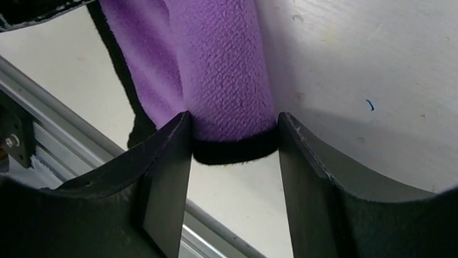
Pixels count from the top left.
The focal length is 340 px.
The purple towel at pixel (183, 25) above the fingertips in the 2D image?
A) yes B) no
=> A
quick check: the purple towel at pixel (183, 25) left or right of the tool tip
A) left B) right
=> A
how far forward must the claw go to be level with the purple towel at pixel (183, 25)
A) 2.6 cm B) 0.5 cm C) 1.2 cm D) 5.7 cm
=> A
